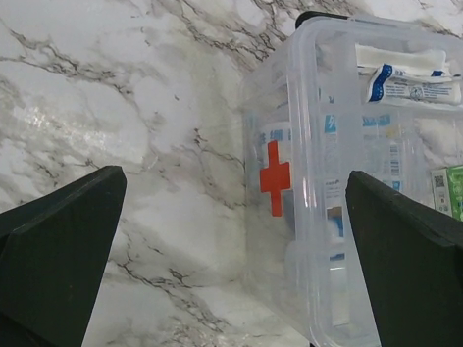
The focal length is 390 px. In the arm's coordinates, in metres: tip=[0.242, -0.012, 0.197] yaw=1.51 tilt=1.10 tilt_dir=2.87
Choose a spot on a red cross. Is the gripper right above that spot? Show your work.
Red cross: pixel (277, 175)
Going straight down, the gripper lands at: (158, 193)
Error right in the picture ≈ 0.076 m
Error up in the picture ≈ 0.012 m
Picture right, in the arm's axes = (cos(yaw), sin(yaw)) = (cos(1.51), sin(1.51)) = (0.061, 0.998)
Picture up, in the arm's axes = (-sin(yaw), cos(yaw)) = (-0.998, 0.061)
Move = error right × picture right + error up × picture up = 0.076 × (0.061, 0.998) + 0.012 × (-0.998, 0.061) = (-0.007, 0.077) m
Goal = tip + move = (0.242, -0.012) + (-0.007, 0.077) = (0.235, 0.065) m
Distance to move = √((-0.007)² + 0.077²) = 0.077 m
Lined up (within 0.02 m)? 0.077 ≥ 0.02, so no
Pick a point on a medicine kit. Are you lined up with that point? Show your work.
Medicine kit: pixel (373, 95)
Going straight down, the gripper lands at: (158, 193)
Error right in the picture ≈ 0.129 m
Error up in the picture ≈ 0.065 m
Picture right, in the arm's axes = (cos(yaw), sin(yaw)) = (cos(1.51), sin(1.51)) = (0.061, 0.998)
Picture up, in the arm's axes = (-sin(yaw), cos(yaw)) = (-0.998, 0.061)
Move = error right × picture right + error up × picture up = 0.129 × (0.061, 0.998) + 0.065 × (-0.998, 0.061) = (-0.057, 0.133) m
Goal = tip + move = (0.242, -0.012) + (-0.057, 0.133) = (0.185, 0.121) m
Distance to move = √((-0.057)² + 0.133²) = 0.145 m
Lined up (within 0.02 m)? 0.145 ≥ 0.02, so no
